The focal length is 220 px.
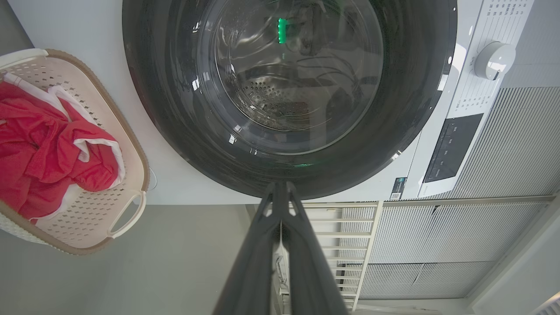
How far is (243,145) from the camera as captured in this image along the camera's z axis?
1.369 feet

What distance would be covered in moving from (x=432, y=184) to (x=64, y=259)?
0.782 m

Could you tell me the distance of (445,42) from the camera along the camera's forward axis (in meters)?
0.274

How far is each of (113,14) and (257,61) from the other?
0.741 feet

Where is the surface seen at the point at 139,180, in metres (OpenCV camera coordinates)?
(-0.294, 0.062, 0.442)

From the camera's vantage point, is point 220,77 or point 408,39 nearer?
point 408,39

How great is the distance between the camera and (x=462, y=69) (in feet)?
1.080

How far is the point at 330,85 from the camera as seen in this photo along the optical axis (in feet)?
1.223

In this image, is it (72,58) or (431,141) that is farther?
(431,141)

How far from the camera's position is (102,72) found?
0.357m

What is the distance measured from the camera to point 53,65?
29.9 centimetres

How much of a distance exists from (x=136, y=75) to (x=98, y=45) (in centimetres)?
8.8

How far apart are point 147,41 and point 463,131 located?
1.853 ft

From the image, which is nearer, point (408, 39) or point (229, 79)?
point (408, 39)

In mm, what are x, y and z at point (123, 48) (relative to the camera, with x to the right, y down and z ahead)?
(-252, -166, 334)

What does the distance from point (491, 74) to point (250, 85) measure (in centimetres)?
39.6

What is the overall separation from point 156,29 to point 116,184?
30.6 cm

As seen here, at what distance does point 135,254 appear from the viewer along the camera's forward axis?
1.900 ft

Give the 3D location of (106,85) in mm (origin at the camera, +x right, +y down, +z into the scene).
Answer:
(-308, -116, 369)

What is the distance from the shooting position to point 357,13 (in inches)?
11.77

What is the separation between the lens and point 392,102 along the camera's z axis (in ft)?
1.107
